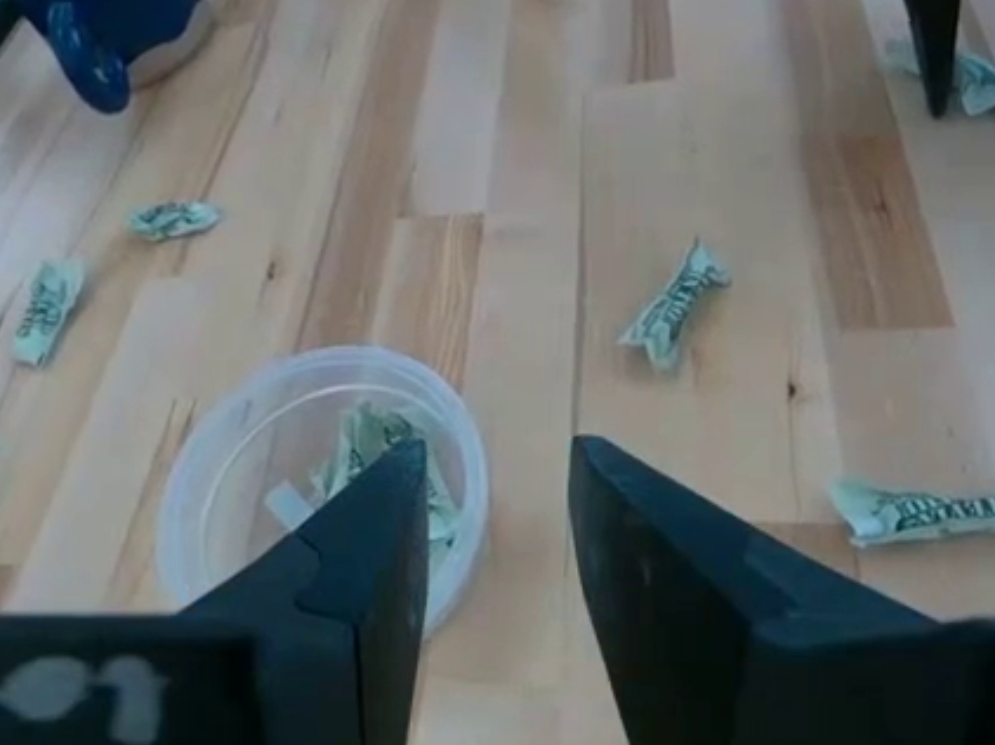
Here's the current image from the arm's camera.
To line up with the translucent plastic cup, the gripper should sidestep left.
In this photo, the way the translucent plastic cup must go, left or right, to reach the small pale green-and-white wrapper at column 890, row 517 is right.
